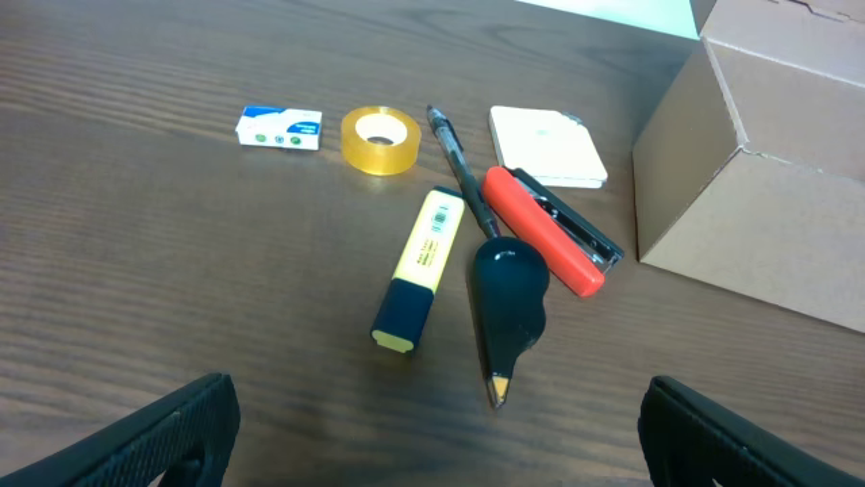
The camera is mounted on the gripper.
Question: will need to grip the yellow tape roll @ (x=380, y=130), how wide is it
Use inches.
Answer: about 2.1 inches

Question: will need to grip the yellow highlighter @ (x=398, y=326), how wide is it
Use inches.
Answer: about 0.9 inches

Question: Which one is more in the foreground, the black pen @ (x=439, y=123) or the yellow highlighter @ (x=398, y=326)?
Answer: the yellow highlighter

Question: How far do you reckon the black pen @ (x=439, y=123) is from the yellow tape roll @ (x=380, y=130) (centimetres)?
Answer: about 5.1 centimetres

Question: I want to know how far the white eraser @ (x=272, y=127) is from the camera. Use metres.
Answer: about 0.293 metres

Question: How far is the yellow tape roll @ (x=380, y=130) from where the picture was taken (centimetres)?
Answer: about 31.1 centimetres

